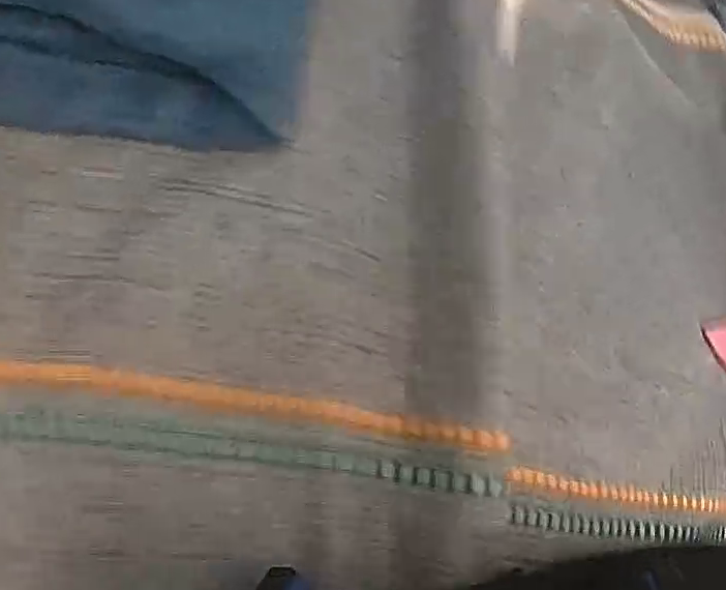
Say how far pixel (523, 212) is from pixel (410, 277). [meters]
Close to 0.043 m.
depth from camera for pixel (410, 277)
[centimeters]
Pixel (410, 277) sits about 13.6 cm away.
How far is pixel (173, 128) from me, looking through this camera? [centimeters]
11.7 cm.
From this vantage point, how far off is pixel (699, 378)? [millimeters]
186 mm, roughly.
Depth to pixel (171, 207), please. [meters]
About 0.115 m from the camera.
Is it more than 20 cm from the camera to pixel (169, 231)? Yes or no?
no
